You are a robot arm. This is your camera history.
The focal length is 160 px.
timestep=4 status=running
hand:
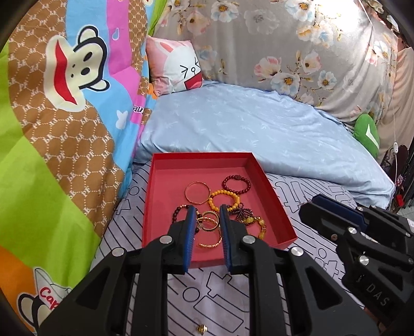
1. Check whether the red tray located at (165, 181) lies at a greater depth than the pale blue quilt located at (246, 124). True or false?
false
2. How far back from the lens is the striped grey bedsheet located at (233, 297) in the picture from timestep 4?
7.1 inches
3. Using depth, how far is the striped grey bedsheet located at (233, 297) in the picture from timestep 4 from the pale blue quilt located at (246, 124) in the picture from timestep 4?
20.4 inches
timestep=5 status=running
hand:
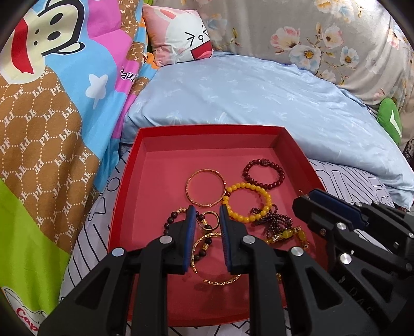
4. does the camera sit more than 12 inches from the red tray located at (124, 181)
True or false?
false
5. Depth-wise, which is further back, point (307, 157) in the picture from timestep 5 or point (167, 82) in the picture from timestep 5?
point (167, 82) in the picture from timestep 5
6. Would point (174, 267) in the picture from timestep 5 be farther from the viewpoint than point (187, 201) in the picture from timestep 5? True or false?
false
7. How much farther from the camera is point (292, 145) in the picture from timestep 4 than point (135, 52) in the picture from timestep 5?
6.1 inches
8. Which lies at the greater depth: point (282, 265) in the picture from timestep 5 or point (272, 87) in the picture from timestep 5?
point (272, 87) in the picture from timestep 5
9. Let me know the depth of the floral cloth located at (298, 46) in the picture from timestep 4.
26.6 inches
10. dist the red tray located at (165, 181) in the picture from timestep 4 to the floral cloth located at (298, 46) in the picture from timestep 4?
43.9 inches
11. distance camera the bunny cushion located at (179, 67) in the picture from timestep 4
27.1 inches
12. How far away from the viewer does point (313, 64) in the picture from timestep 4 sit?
28.8 inches
